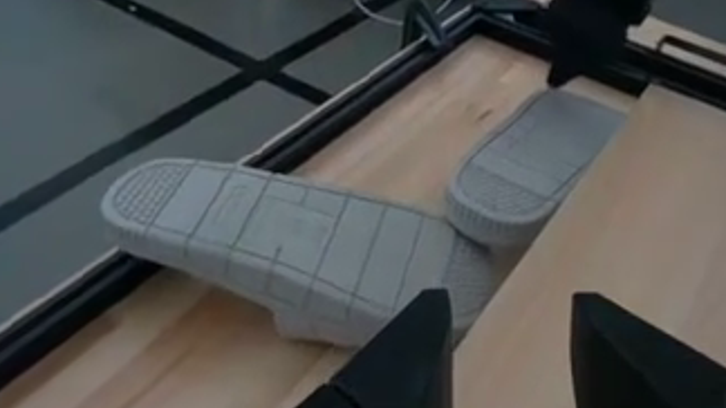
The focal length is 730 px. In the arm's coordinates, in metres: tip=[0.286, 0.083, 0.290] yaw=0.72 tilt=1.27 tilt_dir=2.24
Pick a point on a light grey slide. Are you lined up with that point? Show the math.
Light grey slide: at (330, 254)
Spot straight below the gripper: below the picture
Offset right in the picture ≈ -0.047 m
Offset up in the picture ≈ 0.262 m
Picture right, in the arm's axes = (cos(yaw), sin(yaw)) = (cos(0.72), sin(0.72)) = (0.752, 0.659)
Picture up, in the arm's axes = (-sin(yaw), cos(yaw)) = (-0.659, 0.752)
Move = offset right * picture right + offset up * picture up = -0.047 * (0.752, 0.659) + 0.262 * (-0.659, 0.752) = (-0.208, 0.166) m
New position = tip + move = (0.286, 0.083) + (-0.208, 0.166) = (0.078, 0.249) m
Length of the move = sqrt((-0.208)^2 + 0.166^2) = 0.266 m
Lined up (within 0.02 m)? 0.266 >= 0.02, so no
